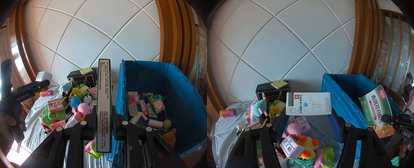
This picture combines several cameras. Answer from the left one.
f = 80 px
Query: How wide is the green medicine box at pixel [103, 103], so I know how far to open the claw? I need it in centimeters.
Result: About 2.0 centimeters across.
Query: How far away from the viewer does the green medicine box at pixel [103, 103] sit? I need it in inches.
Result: About 4.2 inches.
